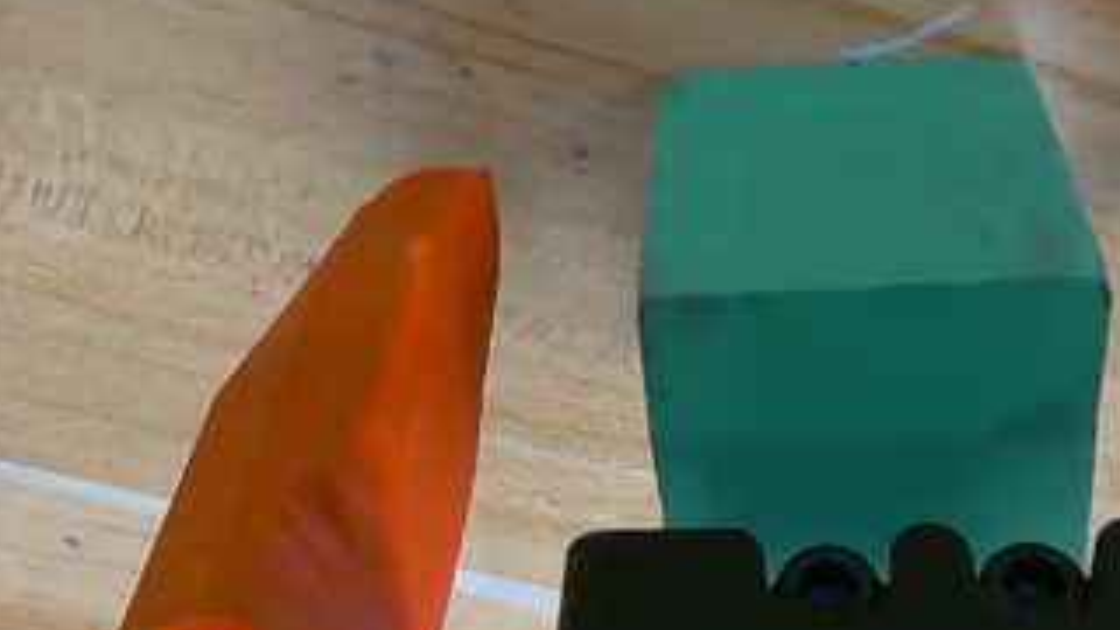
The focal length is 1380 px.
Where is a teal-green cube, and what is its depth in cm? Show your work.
Location: (869, 264)
Endpoints: (641, 326), (1106, 306)
Size in pixels = √((1106 − 641)² + (326 − 306)²) = 465 px
True size ≈ 3.8 cm
Distance = focal length × true size / size in pixels = 1380 × 3.8 / 465 = 11.3 cm
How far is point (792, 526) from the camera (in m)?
0.121
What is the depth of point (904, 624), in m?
0.075
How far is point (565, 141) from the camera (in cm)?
15.4
